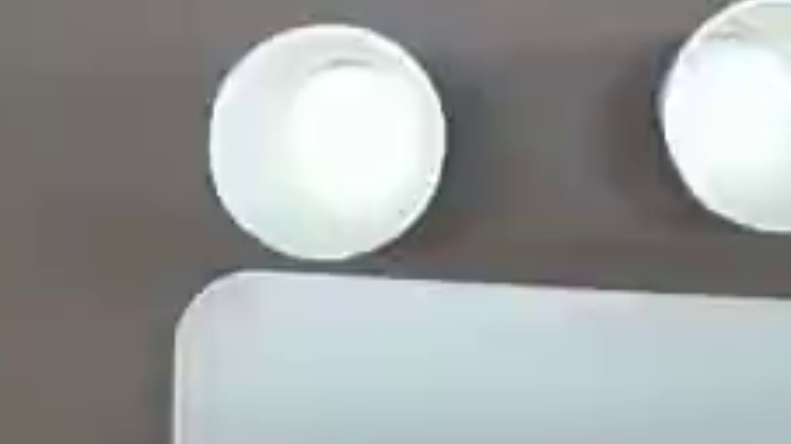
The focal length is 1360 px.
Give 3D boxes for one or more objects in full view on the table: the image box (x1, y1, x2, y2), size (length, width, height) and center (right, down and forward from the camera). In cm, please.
1. white cup: [206, 24, 444, 262], [8.2, 7.8, 7.5], [-2.3, -3.3, 52.0] cm

